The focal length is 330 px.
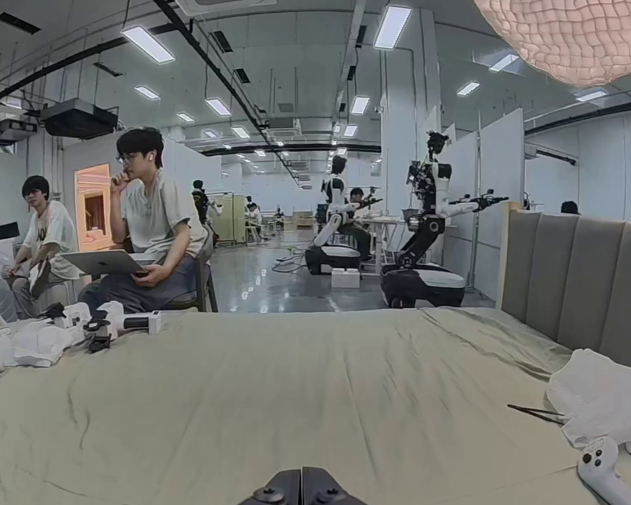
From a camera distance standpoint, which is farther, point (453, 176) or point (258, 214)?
point (258, 214)

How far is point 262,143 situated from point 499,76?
5663 mm

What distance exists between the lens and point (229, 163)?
757.8 cm

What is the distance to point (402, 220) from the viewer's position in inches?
149.29

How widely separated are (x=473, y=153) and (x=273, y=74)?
17.721ft

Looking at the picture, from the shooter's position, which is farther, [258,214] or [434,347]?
[258,214]

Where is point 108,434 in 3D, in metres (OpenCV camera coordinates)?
(-0.324, 0.262, 0.384)

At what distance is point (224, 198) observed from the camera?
7305 mm

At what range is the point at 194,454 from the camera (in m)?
0.362

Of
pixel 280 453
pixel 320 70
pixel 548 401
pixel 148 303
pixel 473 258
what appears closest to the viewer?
pixel 280 453

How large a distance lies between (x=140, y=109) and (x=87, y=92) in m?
1.352

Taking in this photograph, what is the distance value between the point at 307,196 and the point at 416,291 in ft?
16.763

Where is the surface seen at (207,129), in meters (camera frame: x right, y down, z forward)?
(-2.569, -3.098, 7.570)

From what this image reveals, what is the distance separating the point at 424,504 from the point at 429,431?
14.7 centimetres

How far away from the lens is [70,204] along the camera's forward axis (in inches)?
245.67

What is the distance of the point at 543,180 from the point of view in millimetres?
6989

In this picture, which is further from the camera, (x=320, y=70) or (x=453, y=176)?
(x=320, y=70)

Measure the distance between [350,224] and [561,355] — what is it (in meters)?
3.904

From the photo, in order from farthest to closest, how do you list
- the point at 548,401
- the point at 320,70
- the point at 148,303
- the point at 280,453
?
the point at 320,70 → the point at 148,303 → the point at 548,401 → the point at 280,453

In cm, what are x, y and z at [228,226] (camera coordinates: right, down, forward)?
(-193.9, -62.7, 725.9)

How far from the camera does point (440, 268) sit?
111.00 inches

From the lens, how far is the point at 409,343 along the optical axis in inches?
29.79

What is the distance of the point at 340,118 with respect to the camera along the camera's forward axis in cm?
725.9
